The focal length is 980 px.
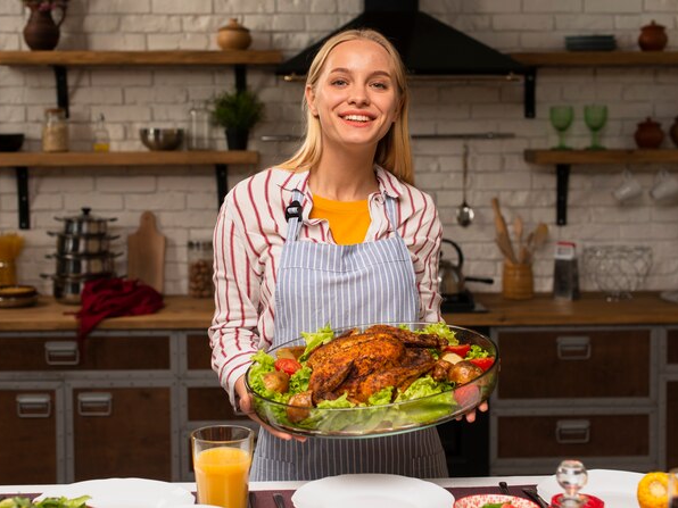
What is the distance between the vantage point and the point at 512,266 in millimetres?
4410

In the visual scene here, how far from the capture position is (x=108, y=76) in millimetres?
4488

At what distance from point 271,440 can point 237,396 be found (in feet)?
0.61

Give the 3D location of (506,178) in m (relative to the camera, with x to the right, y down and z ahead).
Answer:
(0.78, -0.35, 4.58)

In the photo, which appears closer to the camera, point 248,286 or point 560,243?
point 248,286

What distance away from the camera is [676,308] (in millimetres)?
4094

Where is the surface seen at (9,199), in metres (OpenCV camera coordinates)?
(-1.52, -0.25, 4.54)

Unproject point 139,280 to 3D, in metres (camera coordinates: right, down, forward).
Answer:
(-0.90, 0.12, 4.43)

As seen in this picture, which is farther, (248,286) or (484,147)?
(484,147)

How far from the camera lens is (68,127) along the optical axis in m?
4.44

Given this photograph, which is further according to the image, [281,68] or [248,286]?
[281,68]

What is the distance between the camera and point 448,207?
4574 millimetres

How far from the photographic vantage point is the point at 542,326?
397 cm

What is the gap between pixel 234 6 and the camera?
14.6ft

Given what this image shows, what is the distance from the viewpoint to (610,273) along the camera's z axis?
4512 millimetres

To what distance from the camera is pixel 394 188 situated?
7.71 ft

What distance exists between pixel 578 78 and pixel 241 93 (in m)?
1.56

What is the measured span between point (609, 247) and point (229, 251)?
277 cm

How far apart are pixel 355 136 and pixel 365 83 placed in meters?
0.13

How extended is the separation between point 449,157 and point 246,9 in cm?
115

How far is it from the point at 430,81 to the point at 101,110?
59.6 inches
